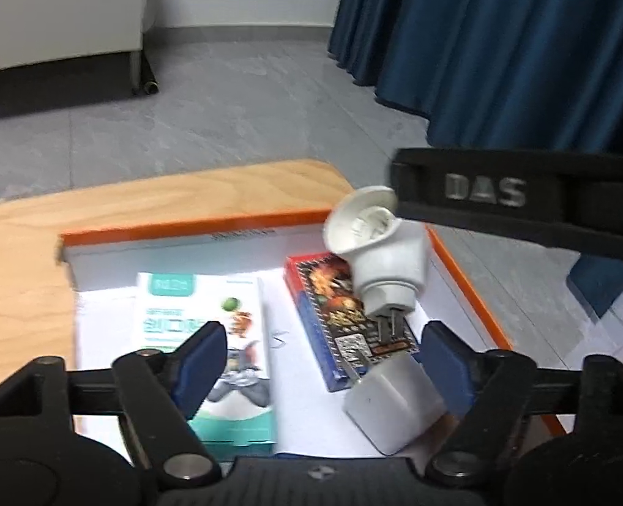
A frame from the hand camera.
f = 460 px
Distance, the spot at (x=309, y=198) to the spot at (x=62, y=83) (inches)? A rough figure will do. Number only.
Answer: 47
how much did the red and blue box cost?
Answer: can't tell from the photo
How far away does the spot at (x=309, y=198) sit from the point where this was shot (inches)? A rough figure will do. Number only.
Answer: 15
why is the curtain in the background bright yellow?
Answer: it isn't yellow, it's dark blue
Camera-wise, the white adapter @ (x=379, y=255) or the spot at (x=229, y=54), which is closer?
Answer: white adapter @ (x=379, y=255)
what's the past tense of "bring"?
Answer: brought
In three-dimensional space, how far apart are the spot at (x=303, y=18) and the white adapter @ (x=379, y=255) (inches)? A rough figure will do. Number only.
Answer: 64
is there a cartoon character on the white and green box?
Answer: yes, there's a grey cartoon cat on it.
